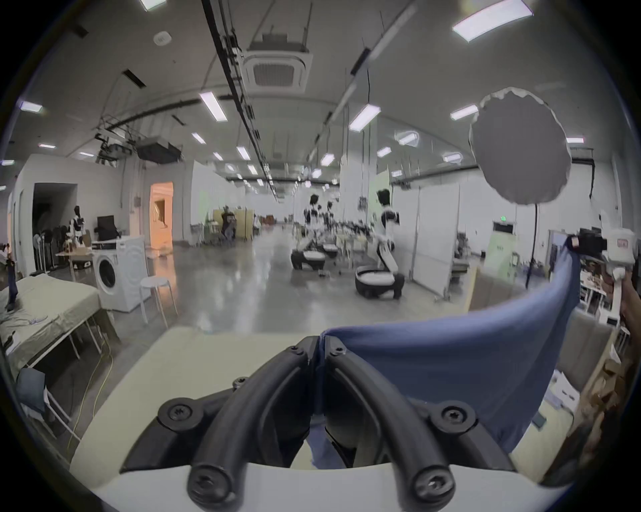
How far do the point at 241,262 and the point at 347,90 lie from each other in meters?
4.952

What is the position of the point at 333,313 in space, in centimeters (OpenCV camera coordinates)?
(15.8, 69.3, 226.4)

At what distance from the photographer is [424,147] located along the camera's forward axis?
6.998 meters

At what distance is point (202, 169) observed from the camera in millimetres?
5936

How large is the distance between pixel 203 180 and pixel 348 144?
5621 mm

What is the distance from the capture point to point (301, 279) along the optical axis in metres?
3.448

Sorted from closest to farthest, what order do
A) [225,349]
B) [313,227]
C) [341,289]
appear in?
[225,349] < [341,289] < [313,227]

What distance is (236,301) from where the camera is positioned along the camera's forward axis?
238.7 centimetres

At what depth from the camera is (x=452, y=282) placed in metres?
3.543

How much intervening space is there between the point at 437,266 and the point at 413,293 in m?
0.611

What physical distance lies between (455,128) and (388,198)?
6.580 m

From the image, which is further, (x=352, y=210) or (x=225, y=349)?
(x=352, y=210)

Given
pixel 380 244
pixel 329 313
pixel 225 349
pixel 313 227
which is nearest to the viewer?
pixel 225 349

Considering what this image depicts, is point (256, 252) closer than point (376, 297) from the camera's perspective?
No

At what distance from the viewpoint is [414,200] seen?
3.405 m

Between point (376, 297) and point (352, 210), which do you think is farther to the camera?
point (352, 210)

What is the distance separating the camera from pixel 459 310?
2197mm

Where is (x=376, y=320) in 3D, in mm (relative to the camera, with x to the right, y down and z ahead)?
(645, 748, 2077)

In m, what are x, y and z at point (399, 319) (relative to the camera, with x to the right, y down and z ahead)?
(0.947, 0.755, 2.082)

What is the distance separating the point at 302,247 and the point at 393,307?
7.411ft

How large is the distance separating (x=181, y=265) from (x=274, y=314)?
325.0 cm

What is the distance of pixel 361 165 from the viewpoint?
580.3 centimetres

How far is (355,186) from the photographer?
594.1 centimetres
